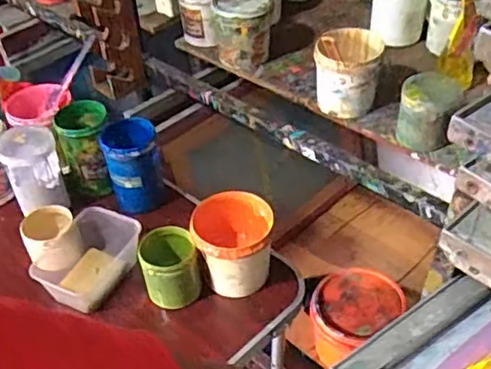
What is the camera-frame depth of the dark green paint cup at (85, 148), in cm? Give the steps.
Edge pixels: (80, 99), (85, 194)
Real size parallel to the image plane ≈ 18.0 cm
Apparent size = √((85 - 80)² + (194 - 99)²) = 95 px
Focal length ≈ 590 px
Depth = focal length · real size / apparent size = 590 · 18.0 / 95 = 111.8 cm
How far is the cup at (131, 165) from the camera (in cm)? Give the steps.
Edge pixels: (123, 118), (149, 212)
Real size parallel to the image plane ≈ 17.7 cm
Apparent size = √((149 - 123)² + (212 - 118)²) = 98 px
Depth = focal length · real size / apparent size = 590 · 17.7 / 98 = 106.6 cm
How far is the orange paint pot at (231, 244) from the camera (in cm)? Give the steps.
Edge pixels: (231, 190), (231, 298)
Real size parallel to the image plane ≈ 17.4 cm
Apparent size = 298 - 190 = 108 px
Depth = focal length · real size / apparent size = 590 · 17.4 / 108 = 95.1 cm
